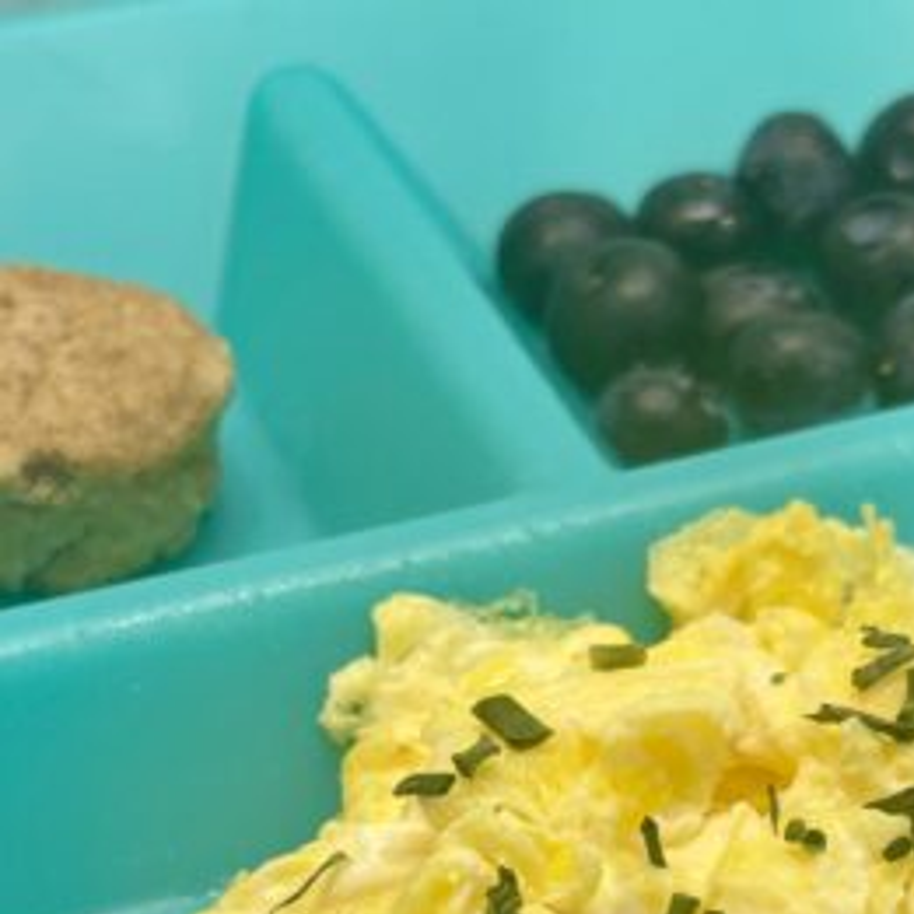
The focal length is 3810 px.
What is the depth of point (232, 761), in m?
0.357
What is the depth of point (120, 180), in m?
0.439
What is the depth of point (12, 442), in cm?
38.1
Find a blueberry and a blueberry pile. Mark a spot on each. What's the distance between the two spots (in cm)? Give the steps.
Blueberry: pixel (621, 309), depth ≈ 40.8 cm
Blueberry pile: pixel (800, 285), depth ≈ 41.6 cm
Offset in the image plane ≈ 2.0 cm
Depth offset = 41.6 - 40.8 = 0.8 cm
Distance = sqrt(offset in the image plane^2 + depth offset^2) = sqrt(2.0^2 + 0.8^2) = 2.2 cm
